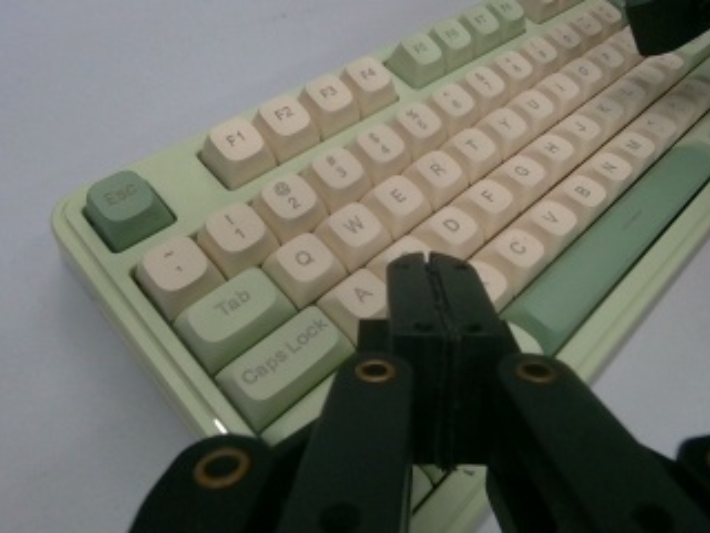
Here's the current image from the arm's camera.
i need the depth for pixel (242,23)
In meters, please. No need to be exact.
~0.26 m.
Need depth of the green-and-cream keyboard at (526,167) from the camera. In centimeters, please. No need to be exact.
~17 cm.
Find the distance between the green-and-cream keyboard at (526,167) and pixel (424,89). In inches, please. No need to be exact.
~2 in.
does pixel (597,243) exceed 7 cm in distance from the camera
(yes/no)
Yes.
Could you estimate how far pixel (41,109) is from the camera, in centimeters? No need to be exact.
~21 cm.
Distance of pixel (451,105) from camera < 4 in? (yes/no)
No.
